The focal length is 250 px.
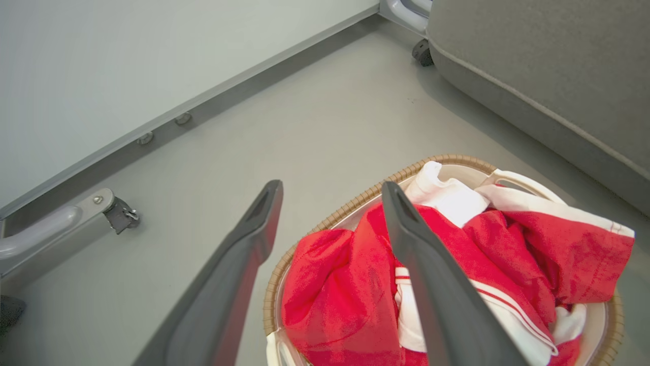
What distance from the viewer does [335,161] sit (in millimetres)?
476

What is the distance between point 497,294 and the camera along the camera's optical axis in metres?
0.220

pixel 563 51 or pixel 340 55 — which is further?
pixel 340 55

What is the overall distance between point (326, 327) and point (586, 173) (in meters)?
0.460

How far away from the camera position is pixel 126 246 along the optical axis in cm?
43.5

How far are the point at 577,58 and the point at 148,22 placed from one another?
59.6 cm

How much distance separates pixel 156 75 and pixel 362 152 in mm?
399

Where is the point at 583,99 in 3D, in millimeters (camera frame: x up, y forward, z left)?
(94, 301, -327)

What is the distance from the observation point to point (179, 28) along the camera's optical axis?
40.6 centimetres

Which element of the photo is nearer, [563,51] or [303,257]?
[303,257]

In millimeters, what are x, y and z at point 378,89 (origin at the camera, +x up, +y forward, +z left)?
(190, 559, -117)

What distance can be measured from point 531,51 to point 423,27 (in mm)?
304

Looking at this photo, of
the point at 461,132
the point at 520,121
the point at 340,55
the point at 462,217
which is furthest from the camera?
the point at 340,55

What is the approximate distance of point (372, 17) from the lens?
2.297ft

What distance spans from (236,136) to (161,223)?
0.223 meters

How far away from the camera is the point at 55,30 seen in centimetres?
31.6

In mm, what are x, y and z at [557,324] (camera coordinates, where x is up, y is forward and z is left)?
(-139, 218, -214)

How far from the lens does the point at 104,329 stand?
369 mm

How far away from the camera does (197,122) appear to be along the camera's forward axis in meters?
0.570

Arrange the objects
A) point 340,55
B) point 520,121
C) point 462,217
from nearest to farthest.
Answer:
point 462,217 < point 520,121 < point 340,55

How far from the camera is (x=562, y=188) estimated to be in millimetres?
400

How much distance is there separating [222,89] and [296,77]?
0.181m

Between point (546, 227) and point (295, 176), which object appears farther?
point (295, 176)
